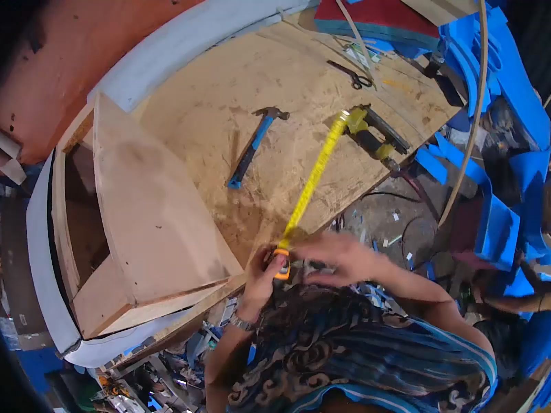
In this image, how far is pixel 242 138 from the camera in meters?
0.64

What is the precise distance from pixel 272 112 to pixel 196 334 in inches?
62.44

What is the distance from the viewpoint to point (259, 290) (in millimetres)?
328

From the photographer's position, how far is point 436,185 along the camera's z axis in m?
1.30

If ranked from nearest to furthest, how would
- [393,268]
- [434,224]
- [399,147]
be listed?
1. [393,268]
2. [399,147]
3. [434,224]

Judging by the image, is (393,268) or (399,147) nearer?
(393,268)

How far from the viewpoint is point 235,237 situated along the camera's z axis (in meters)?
0.57

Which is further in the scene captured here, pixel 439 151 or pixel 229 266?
pixel 439 151

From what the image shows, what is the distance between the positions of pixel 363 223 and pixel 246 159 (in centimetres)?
104.2

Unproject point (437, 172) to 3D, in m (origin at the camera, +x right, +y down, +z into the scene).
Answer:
(1.225, -0.261, 1.253)

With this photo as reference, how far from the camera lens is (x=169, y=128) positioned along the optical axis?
2.334 ft

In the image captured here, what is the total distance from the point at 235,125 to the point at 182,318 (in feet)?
2.08

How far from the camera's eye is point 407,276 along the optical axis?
0.30 metres

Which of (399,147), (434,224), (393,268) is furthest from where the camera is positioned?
(434,224)

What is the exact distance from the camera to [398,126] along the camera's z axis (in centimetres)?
55.7

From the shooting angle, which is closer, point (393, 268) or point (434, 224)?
point (393, 268)

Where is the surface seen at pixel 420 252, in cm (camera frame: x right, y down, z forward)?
(103.5, 33.8, 123.3)

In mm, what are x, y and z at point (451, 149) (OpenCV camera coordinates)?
(1422, -479, 1239)

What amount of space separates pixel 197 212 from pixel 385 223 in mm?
1246

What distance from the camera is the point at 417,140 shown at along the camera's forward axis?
0.54 m

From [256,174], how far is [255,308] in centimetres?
37.8

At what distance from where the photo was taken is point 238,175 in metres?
0.59

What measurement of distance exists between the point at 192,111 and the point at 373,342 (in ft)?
2.80
